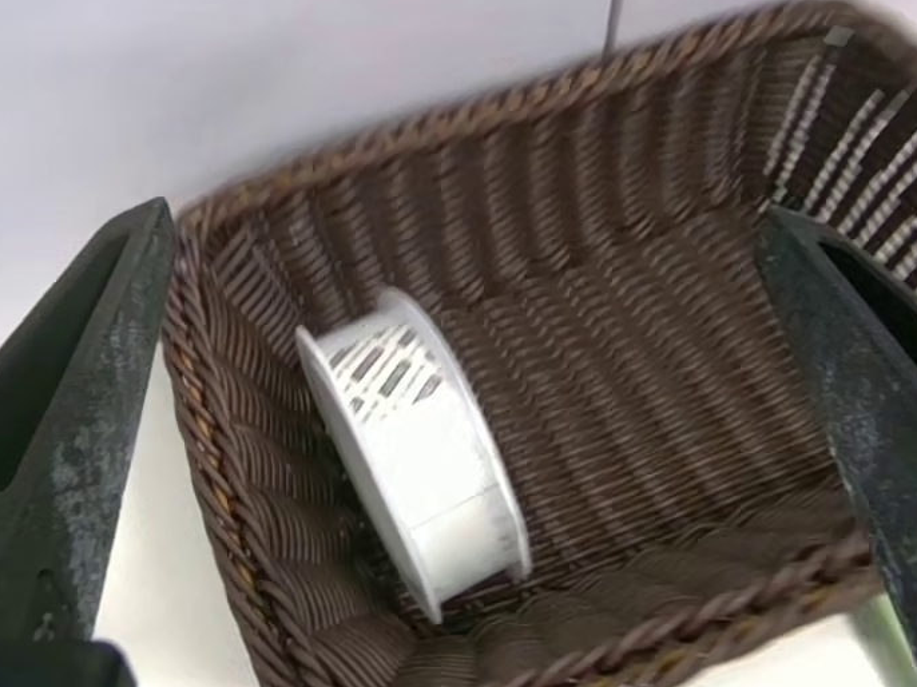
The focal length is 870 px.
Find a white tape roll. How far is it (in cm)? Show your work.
Location: (389, 381)
Endpoints: (358, 319), (478, 582)
Apparent size = √((478 − 358)² + (582 − 319)²) = 289 px
Actual size ≈ 8.9 cm
Depth = focal length × actual size ÷ apparent size = 870 × 8.9 ÷ 289 = 26.8 cm
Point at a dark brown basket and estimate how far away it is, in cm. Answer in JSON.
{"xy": [550, 205], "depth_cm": 36.8}
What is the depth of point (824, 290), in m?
0.108
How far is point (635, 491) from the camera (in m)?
0.341
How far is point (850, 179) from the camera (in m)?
0.357
